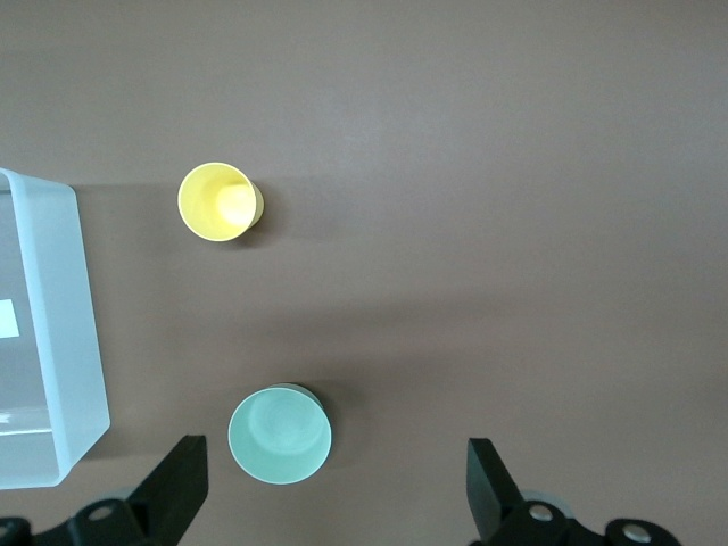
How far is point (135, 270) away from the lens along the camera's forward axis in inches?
20.69

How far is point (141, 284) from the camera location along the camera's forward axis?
1.735 feet

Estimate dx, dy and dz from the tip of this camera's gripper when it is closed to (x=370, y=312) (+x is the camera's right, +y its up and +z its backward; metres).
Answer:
(0.014, 0.020, -0.374)

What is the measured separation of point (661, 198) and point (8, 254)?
30.61 inches

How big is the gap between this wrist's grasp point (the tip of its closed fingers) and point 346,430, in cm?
42.4

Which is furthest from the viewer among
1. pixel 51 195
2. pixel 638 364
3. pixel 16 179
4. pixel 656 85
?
pixel 638 364

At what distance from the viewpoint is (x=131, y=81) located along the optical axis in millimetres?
488

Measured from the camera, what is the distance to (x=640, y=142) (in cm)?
50.5

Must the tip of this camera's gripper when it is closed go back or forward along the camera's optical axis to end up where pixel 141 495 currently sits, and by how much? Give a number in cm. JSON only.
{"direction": "back", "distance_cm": 5.0}

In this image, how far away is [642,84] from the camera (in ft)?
1.62

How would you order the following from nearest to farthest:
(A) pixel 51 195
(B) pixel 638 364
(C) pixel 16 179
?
(C) pixel 16 179
(A) pixel 51 195
(B) pixel 638 364

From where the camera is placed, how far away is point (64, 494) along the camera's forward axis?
57.8cm

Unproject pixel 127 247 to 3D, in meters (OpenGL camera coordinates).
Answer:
(-0.284, 0.036, -0.520)

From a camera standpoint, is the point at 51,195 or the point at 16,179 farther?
the point at 51,195

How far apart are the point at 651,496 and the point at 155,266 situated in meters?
0.71

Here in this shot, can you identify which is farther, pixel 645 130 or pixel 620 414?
pixel 620 414

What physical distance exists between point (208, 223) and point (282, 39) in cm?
21.8

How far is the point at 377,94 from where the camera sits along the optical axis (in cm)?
49.4

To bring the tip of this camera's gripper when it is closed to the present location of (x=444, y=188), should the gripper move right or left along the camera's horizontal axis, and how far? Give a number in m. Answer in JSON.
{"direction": "right", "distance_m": 0.099}

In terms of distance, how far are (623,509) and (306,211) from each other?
57.5 centimetres

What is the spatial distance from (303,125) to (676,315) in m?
0.51

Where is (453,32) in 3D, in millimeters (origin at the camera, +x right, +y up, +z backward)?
(94, 270, -482)

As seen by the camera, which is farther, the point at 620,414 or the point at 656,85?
the point at 620,414

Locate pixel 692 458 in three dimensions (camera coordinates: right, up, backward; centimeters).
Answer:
(42.9, -23.9, -57.7)

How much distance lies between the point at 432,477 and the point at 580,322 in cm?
27.5

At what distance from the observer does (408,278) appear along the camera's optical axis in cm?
53.0

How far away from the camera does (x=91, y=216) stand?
51.3 centimetres
